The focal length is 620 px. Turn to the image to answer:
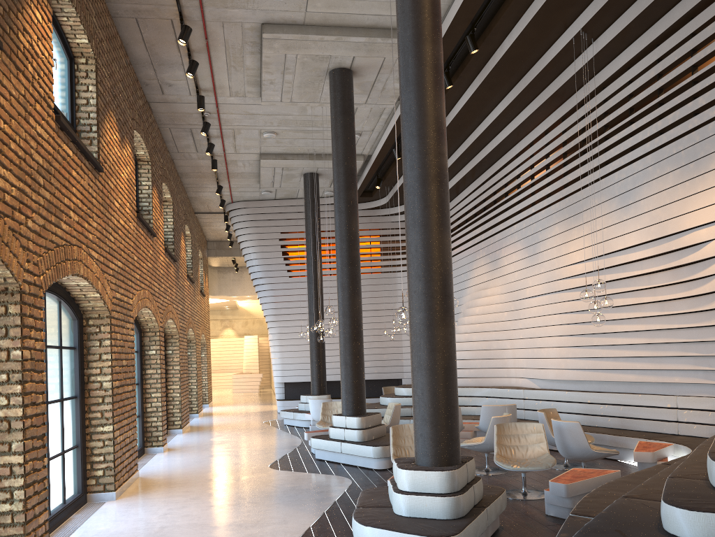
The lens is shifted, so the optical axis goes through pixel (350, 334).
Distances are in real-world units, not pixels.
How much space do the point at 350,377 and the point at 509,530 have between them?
4.14 metres

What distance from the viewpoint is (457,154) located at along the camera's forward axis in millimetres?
12650

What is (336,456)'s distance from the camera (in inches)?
366

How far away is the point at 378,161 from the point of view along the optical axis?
45.4ft

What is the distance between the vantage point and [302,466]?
30.0 feet

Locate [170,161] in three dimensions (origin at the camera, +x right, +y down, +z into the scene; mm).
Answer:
(-3969, -3840, 13602)

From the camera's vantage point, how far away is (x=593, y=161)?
8760 millimetres

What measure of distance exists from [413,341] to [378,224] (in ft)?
43.1

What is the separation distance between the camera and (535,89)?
31.0 ft

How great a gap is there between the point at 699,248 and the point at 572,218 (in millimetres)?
2715

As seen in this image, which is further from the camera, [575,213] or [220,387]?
[220,387]

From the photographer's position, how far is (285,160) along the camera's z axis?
45.0ft

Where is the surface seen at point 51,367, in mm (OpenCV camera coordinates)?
(-3089, 333, 6360)

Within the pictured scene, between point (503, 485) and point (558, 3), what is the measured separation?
5.85 m

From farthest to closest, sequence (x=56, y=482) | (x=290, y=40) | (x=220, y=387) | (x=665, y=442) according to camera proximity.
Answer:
(x=220, y=387)
(x=290, y=40)
(x=665, y=442)
(x=56, y=482)

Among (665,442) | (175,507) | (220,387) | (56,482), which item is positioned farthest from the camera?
(220,387)

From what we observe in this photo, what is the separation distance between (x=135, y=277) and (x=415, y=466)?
5.89 m

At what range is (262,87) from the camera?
32.8ft

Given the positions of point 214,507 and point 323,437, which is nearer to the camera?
point 214,507

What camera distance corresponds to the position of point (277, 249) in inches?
698

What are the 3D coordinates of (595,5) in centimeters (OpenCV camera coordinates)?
(293, -393, 734)

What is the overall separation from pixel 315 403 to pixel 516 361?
4021 mm

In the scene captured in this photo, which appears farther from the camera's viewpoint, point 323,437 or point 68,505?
point 323,437
